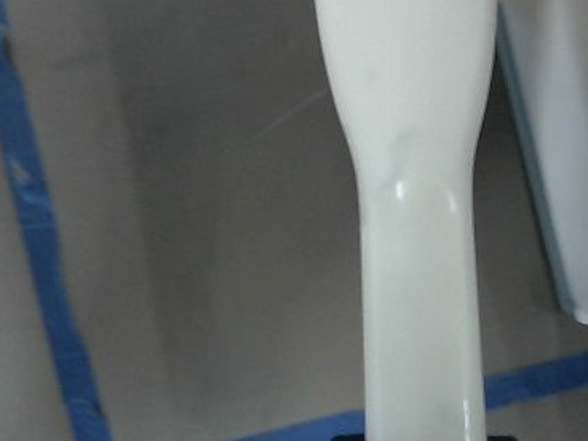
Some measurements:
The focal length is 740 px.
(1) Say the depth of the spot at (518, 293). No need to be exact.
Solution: 22 centimeters
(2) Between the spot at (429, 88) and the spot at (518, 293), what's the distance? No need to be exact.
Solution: 10 centimeters
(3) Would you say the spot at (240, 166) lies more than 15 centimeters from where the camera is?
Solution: yes
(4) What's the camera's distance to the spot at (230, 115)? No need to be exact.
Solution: 22 centimeters
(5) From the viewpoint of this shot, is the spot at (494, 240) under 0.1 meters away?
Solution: no
